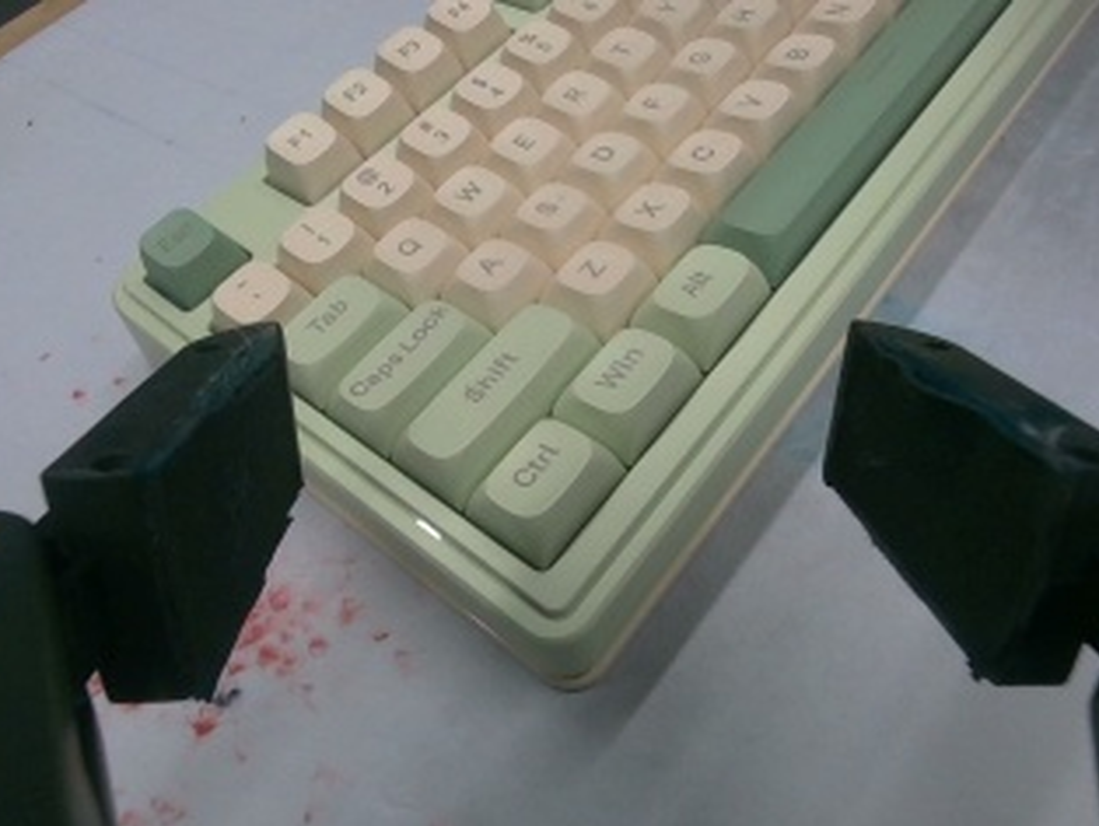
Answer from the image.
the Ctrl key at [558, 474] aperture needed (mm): 21
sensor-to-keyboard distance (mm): 154
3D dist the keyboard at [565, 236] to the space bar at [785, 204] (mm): 43
